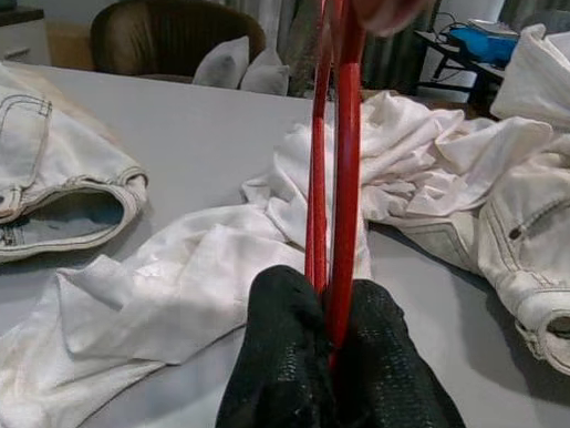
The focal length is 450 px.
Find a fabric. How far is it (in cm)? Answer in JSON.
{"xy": [224, 67], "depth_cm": 137.4}
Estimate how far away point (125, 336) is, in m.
0.217
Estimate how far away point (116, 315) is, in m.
0.213
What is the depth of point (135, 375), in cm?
22.4
